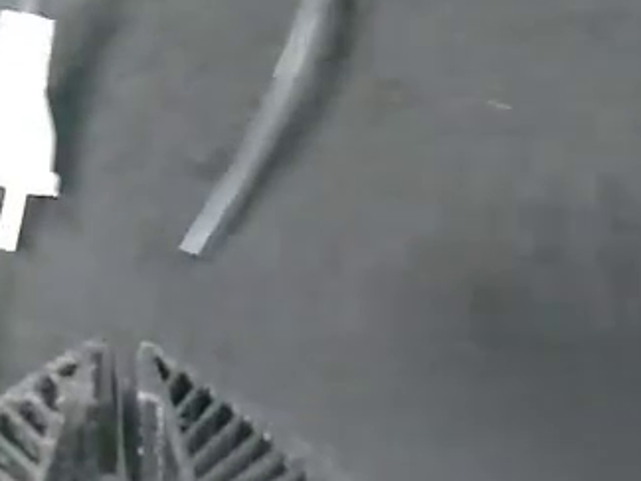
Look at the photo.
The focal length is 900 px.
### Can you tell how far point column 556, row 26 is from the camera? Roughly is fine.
~20 centimeters.

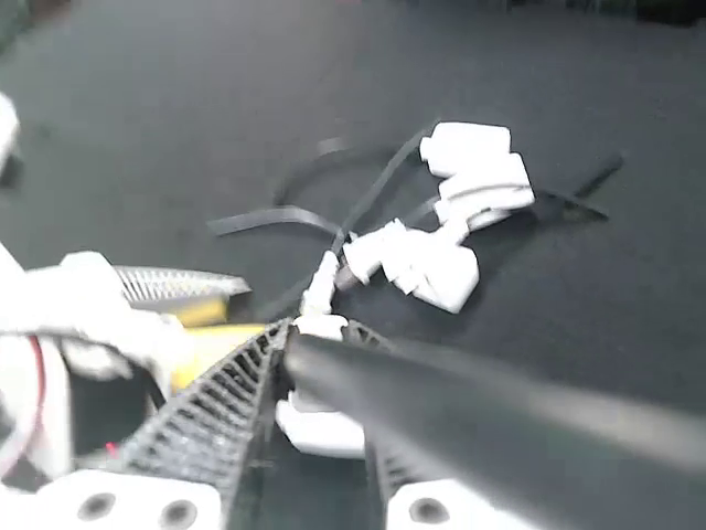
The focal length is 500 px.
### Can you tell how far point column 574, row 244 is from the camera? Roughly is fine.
~28 centimeters.

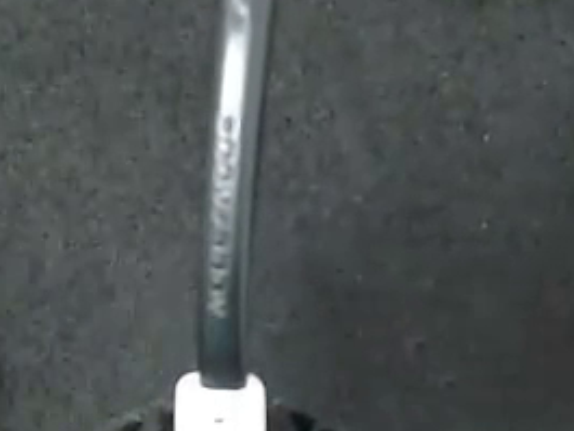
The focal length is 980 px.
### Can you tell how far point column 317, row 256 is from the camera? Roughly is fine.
~16 centimeters.

